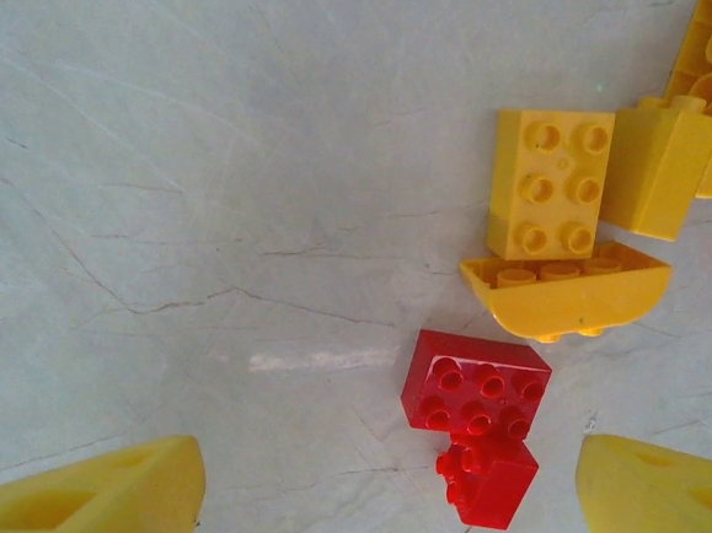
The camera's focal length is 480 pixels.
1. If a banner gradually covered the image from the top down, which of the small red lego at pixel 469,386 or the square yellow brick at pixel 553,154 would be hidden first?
the square yellow brick
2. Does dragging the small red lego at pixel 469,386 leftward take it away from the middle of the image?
no
